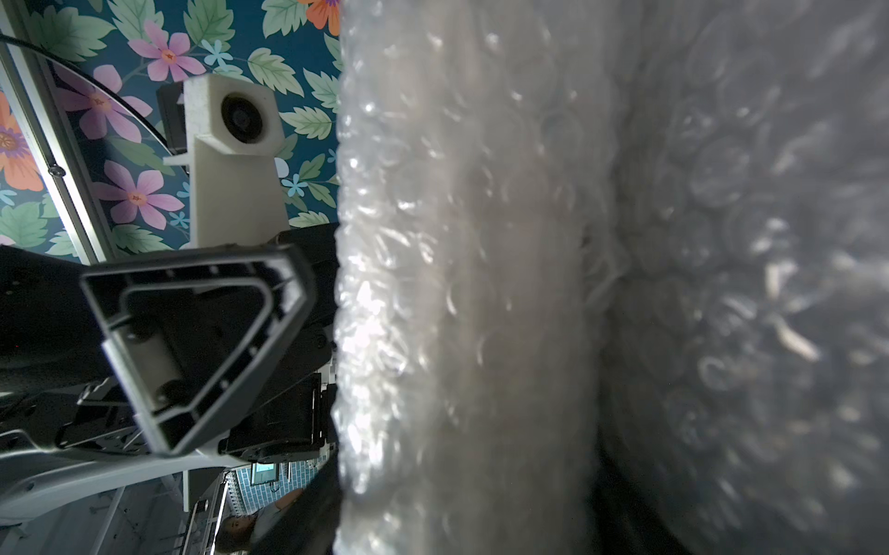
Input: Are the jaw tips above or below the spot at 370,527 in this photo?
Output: above
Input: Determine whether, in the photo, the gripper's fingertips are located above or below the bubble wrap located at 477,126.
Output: below
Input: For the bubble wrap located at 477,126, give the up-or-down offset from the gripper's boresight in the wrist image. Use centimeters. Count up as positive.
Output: +8.5
